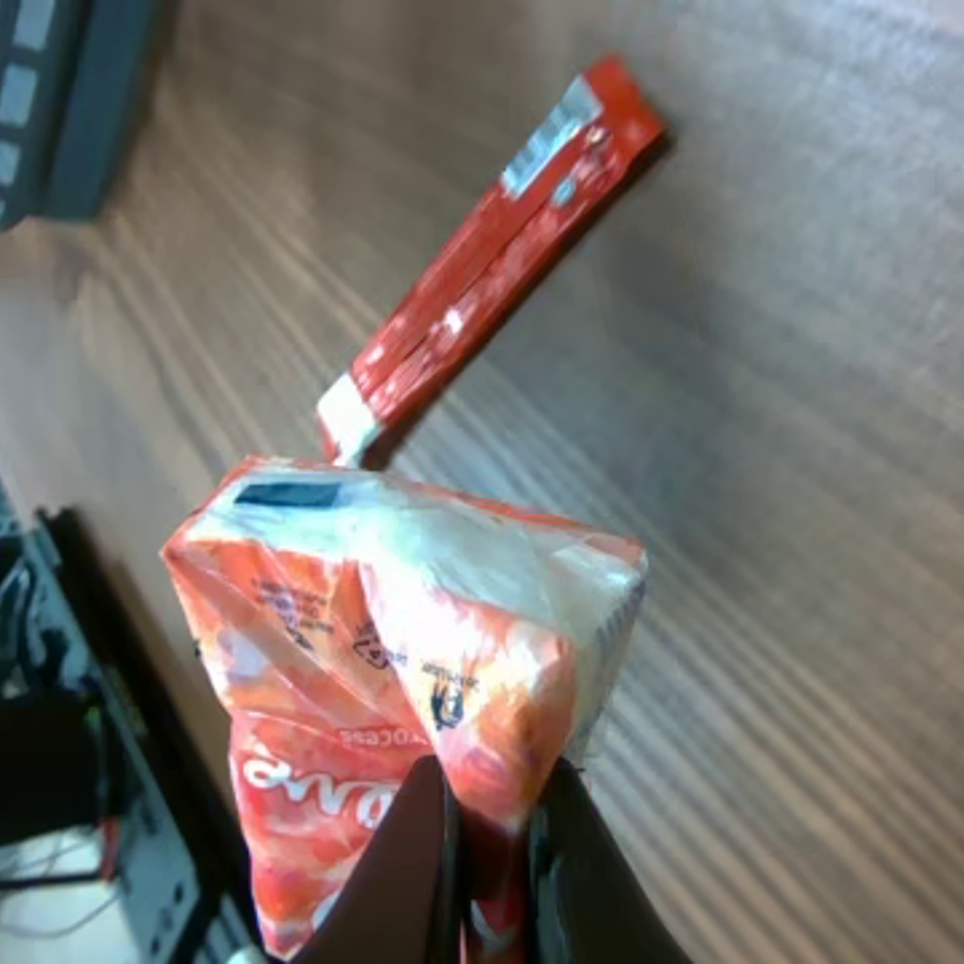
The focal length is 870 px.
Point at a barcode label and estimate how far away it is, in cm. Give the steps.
Location: (579, 108)
Endpoints: (509, 196), (590, 93)
Size in the image = √((590 - 509)² + (196 - 93)²) = 131 px
Actual size ≈ 3.5 cm
Distance = focal length × actual size / size in the image = 870 × 3.5 / 131 = 23.2 cm
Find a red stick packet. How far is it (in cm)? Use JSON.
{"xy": [569, 172], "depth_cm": 23.5}
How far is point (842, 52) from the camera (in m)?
0.191
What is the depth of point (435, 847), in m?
0.072
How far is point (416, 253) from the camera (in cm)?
28.7
